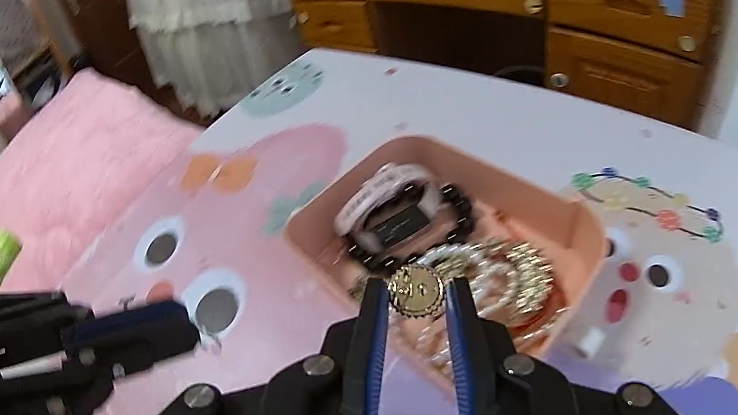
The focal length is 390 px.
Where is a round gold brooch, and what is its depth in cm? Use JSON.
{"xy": [415, 291], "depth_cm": 12.6}
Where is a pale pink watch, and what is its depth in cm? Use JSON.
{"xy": [379, 197], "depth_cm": 24.3}
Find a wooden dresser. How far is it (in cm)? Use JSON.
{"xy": [608, 1], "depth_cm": 62.3}
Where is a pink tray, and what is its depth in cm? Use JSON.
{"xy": [582, 233], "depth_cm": 22.8}
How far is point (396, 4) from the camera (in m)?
1.039
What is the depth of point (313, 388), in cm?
7.1
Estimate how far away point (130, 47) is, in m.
2.469
